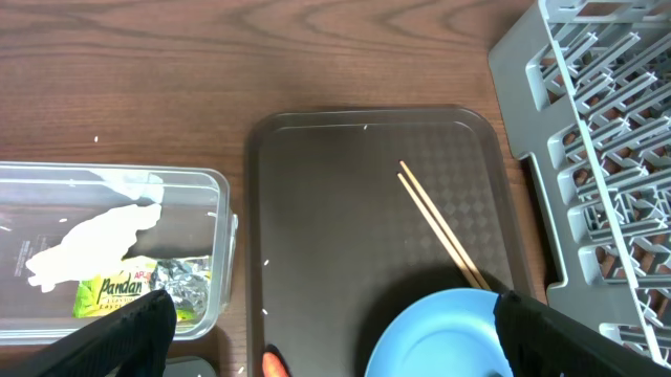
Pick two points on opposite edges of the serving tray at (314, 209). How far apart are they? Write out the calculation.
Physical size ≈ 30.2 cm
Edge pixels: (251, 246), (521, 237)
Size in pixels = √((521 − 251)² + (246 − 237)²) = 270 px
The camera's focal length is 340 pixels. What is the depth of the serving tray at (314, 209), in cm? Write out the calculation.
Distance = focal length × physical size / size in pixels = 340 × 30.2 / 270 = 38.0 cm
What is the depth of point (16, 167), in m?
0.28
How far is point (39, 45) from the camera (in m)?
0.41
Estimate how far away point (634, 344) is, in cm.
29.2
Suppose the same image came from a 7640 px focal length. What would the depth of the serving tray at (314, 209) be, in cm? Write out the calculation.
Distance = focal length × physical size / size in pixels = 7640 × 30.2 / 270 = 854.5 cm
